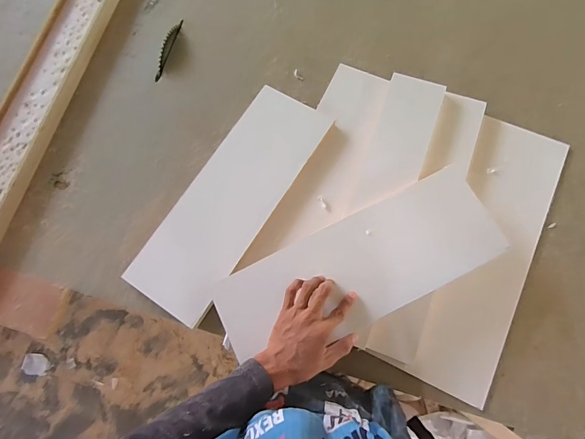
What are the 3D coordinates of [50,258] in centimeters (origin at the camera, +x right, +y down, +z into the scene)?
(-43.5, 7.0, 61.6)

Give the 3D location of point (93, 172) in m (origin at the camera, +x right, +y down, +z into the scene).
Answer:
(-0.380, -0.090, 0.655)

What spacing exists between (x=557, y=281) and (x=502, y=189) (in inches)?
6.76

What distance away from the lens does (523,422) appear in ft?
1.731

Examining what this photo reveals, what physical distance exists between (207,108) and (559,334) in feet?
2.408

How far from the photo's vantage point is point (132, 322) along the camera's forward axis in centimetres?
133.7

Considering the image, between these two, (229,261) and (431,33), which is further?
(431,33)

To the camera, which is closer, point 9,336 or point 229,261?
point 229,261

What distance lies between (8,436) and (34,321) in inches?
42.64

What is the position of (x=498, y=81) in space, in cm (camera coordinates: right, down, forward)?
(40.6, -27.2, 69.2)

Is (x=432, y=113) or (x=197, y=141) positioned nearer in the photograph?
(x=432, y=113)

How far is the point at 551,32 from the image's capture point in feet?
2.381

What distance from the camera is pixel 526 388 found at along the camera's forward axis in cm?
54.0

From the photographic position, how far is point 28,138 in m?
0.659

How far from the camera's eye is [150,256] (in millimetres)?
607

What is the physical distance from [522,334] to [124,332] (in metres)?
1.302

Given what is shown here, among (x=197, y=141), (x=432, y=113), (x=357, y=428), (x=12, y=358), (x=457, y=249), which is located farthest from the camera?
(x=12, y=358)

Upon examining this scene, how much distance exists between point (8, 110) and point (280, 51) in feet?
1.784

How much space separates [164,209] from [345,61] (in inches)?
18.18

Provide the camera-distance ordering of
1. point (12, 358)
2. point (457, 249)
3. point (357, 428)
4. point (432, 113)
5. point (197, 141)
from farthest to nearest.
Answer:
1. point (12, 358)
2. point (197, 141)
3. point (432, 113)
4. point (457, 249)
5. point (357, 428)

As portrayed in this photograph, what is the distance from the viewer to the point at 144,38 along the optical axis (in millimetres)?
732

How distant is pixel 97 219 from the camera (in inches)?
25.02

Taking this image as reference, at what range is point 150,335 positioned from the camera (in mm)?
1320
